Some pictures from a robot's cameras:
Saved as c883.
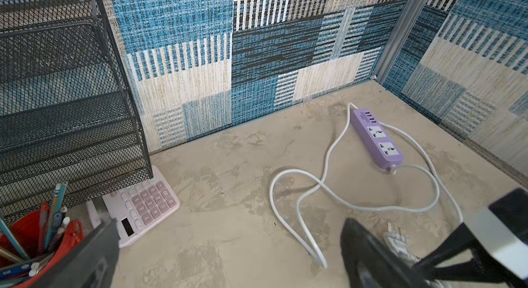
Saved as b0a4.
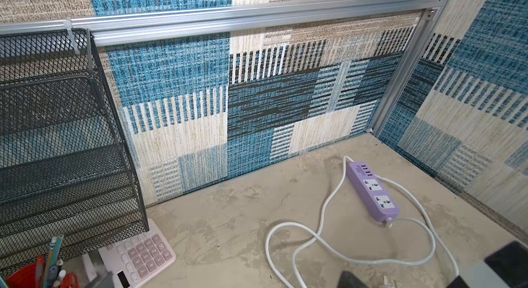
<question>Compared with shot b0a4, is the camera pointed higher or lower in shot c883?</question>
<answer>lower</answer>
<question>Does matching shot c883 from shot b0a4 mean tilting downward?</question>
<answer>yes</answer>
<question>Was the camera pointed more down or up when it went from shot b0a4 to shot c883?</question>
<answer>down</answer>
